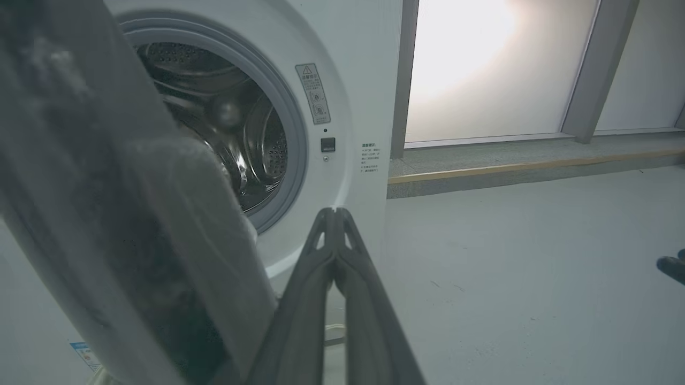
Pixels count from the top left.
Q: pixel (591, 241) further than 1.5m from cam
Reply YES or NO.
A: NO
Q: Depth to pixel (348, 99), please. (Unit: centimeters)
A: 36.6cm
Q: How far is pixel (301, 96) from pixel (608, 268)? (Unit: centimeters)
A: 117.7cm
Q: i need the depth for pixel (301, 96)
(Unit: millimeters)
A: 367mm
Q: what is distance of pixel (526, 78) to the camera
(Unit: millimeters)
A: 1496mm
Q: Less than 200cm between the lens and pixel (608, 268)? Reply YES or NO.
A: YES
